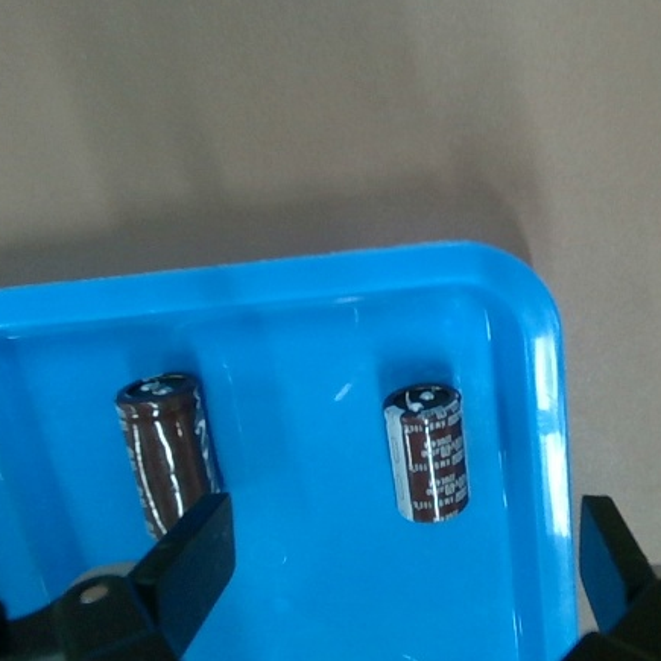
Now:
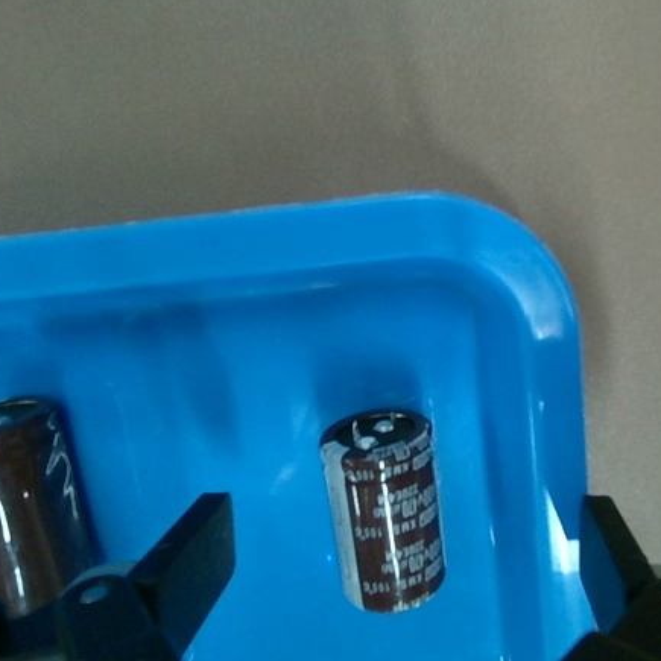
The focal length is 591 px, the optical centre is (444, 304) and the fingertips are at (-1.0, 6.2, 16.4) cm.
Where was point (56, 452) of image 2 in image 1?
[199, 413]
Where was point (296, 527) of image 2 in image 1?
[362, 466]
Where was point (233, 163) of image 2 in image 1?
[313, 215]
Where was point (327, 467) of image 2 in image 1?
[389, 423]
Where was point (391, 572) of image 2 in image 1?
[432, 494]
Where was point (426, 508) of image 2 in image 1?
[456, 452]
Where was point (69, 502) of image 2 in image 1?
[204, 445]
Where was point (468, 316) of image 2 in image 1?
[487, 319]
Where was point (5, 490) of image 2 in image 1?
[170, 436]
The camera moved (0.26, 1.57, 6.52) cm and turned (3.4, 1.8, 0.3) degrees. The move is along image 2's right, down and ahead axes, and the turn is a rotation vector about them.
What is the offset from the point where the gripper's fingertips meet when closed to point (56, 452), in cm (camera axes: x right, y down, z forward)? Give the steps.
Match in image 1: (199, 413)
Lens distortion: small
Without the rotation = (199, 413) rotated by (-3.4, -1.8, -0.3) degrees = (174, 453)
Shift in x = 174 - 56 = 118 px
Pixels from centre = 174 - 444 = -270 px
Depth = (focal length × move right - pixels from centre × move ahead) / shift = (591 × 0.26 - (-270) × 6.52) / 118 = (153.66 - (-1760.4)) / 118 = 1914.06 / 118 = 16.2 cm
Right of the camera = (x - centre x) × depth / focal length = (56 - 444) × 16.2 / 591 = -10.6 cm
Down from the camera = (y - centre y) × depth / focal length = (452 - 304) × 16.2 / 591 = 4.1 cm
From the fingertips = (right, down, depth) - fingertips = (-10.6, 4.1, 16.2) - (-1.0, 6.2, 16.4) = (-9.6, -2.1, -0.2) cm
Would closing now pinch that exact spot? no
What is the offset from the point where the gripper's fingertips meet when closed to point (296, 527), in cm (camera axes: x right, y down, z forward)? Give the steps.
Match in image 1: (362, 466)
Lens distortion: small
Without the rotation = (362, 466) rotated by (-3.4, -1.8, -0.3) degrees = (342, 506)
Shift in x = 342 - 296 = 46 px
Pixels from centre = 342 - 444 = -102 px
Depth = (focal length × move right - pixels from centre × move ahead) / shift = (591 × 0.26 - (-102) × 6.52) / 46 = (153.66 - (-665.04)) / 46 = 818.7 / 46 = 17.8 cm
Right of the camera = (x - centre x) × depth / focal length = (296 - 444) × 17.8 / 591 = -4.5 cm
Down from the camera = (y - centre y) × depth / focal length = (527 - 304) × 17.8 / 591 = 6.7 cm
From the fingertips = (right, down, depth) - fingertips = (-4.5, 6.7, 17.8) - (-1.0, 6.2, 16.4) = (-3.5, 0.5, 1.4) cm
Would closing now pinch that exact spot? maybe
